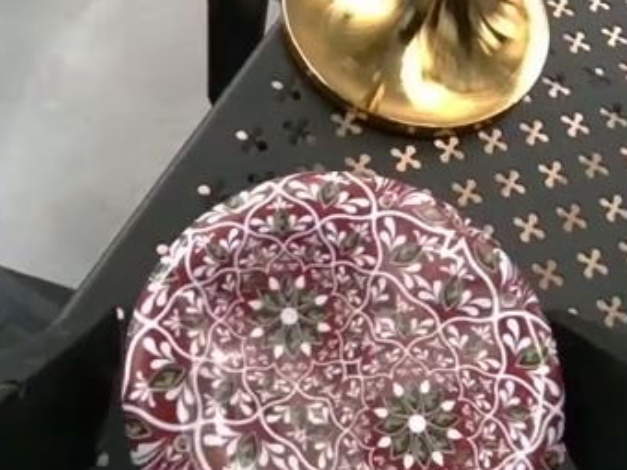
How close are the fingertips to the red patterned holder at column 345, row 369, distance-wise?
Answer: 0.6 inches
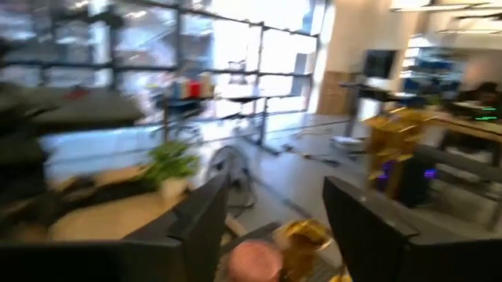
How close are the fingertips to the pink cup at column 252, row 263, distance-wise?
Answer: 9.2 inches
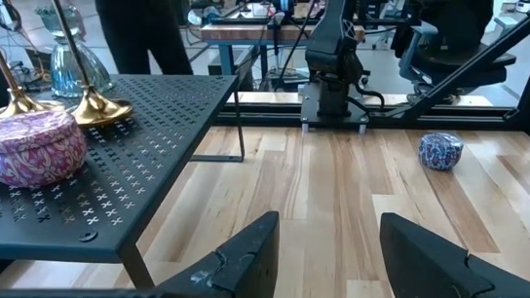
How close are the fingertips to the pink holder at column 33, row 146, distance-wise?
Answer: 8.7 inches
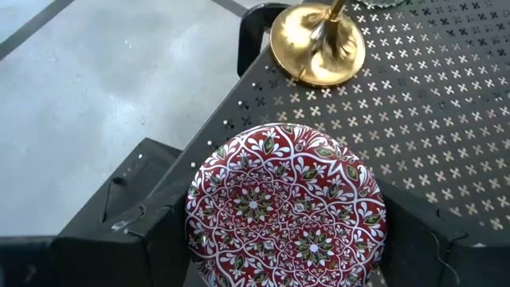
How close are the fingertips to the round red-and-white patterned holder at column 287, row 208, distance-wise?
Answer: 1.2 inches
